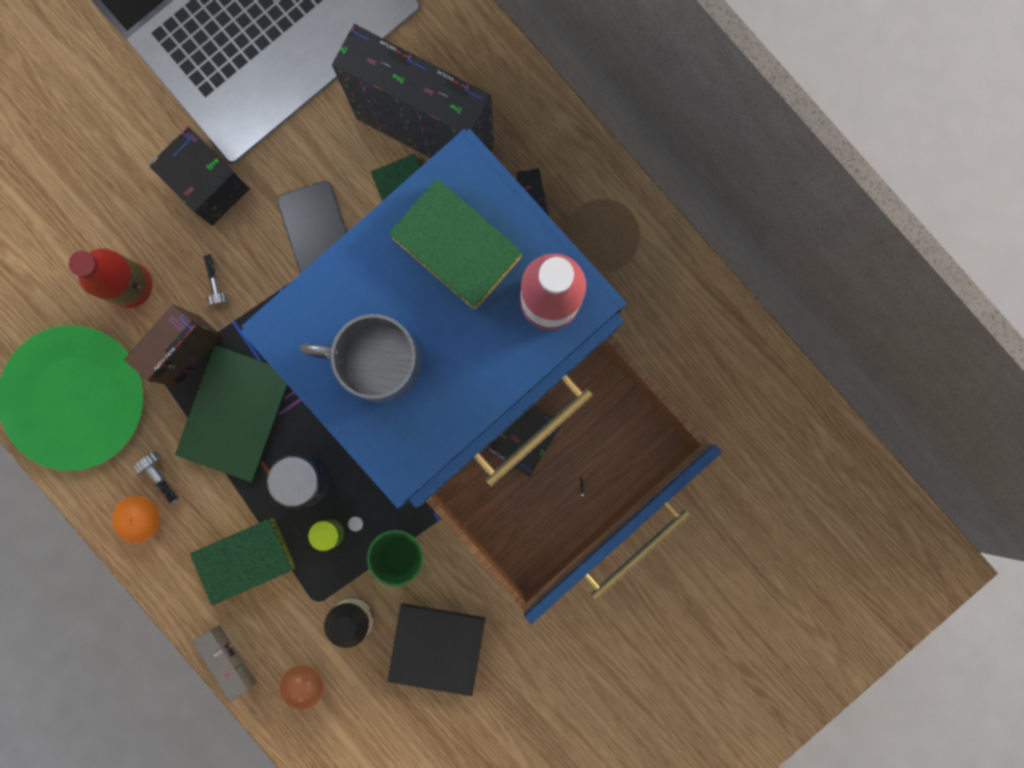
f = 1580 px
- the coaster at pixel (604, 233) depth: 2.1 m
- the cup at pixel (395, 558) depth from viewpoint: 2.0 m
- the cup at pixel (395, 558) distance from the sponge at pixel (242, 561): 0.2 m
